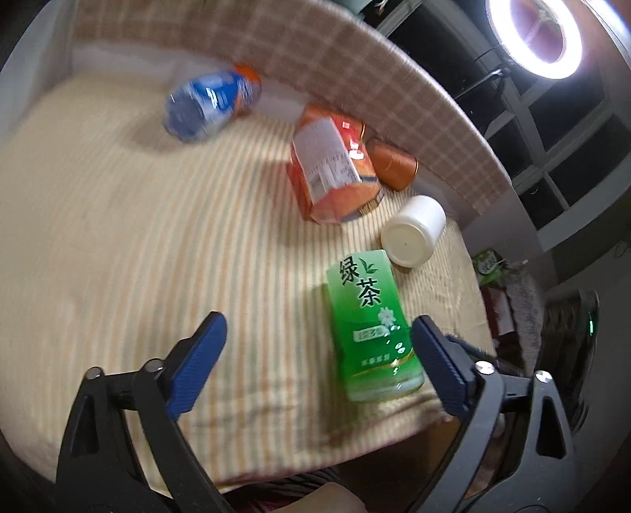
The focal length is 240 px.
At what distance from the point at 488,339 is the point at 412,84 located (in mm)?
482

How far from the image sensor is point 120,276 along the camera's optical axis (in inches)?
5.09

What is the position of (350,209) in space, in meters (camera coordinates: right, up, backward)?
(0.036, 0.042, -0.249)

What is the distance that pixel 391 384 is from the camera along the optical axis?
146mm

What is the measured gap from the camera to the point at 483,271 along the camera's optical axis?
0.735 metres

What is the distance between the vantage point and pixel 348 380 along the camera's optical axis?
165 millimetres

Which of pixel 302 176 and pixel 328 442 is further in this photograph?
pixel 302 176

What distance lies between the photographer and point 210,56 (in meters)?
0.220

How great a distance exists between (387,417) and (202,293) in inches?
7.91

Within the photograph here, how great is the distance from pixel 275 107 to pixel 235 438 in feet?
1.248

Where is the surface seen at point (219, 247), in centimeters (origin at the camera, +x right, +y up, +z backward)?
(-7.9, 0.2, -18.6)

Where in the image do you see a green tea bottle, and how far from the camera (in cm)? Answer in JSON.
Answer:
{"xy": [368, 320], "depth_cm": 17.0}

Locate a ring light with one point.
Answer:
(536, 35)

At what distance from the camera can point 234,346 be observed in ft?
0.509

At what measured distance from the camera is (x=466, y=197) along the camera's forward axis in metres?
0.485

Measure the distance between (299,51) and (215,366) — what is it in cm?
34.7

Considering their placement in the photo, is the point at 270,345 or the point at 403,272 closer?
the point at 270,345

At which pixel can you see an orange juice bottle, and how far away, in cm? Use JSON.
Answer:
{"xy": [331, 166], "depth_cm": 21.6}

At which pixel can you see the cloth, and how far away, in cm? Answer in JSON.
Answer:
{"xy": [118, 220], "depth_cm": 14.3}

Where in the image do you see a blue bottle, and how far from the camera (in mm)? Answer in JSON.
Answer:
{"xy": [208, 105], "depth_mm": 188}

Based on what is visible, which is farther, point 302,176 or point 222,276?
point 302,176

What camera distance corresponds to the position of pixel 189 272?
163 mm

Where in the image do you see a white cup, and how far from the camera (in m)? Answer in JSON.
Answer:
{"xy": [414, 231], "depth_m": 0.263}
